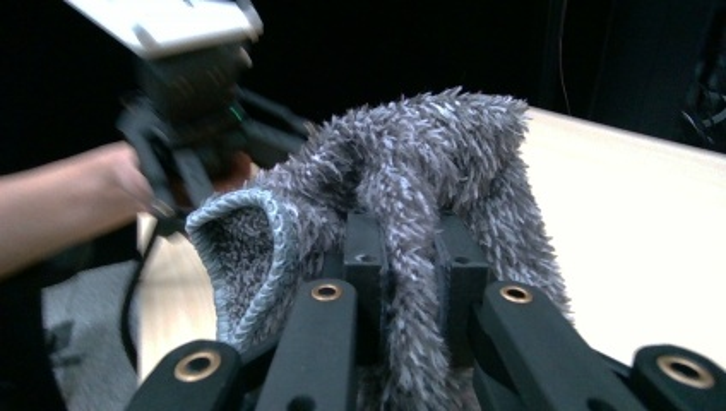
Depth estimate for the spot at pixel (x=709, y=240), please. 29.8 centimeters
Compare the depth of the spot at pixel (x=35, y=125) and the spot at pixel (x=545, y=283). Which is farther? the spot at pixel (x=35, y=125)
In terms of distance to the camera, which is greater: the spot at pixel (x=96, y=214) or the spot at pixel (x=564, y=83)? the spot at pixel (x=564, y=83)
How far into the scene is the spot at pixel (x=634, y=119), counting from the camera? 144.2 centimeters
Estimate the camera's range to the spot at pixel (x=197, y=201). 17.8 centimeters
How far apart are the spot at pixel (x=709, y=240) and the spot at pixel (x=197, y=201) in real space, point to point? 37.9 centimeters
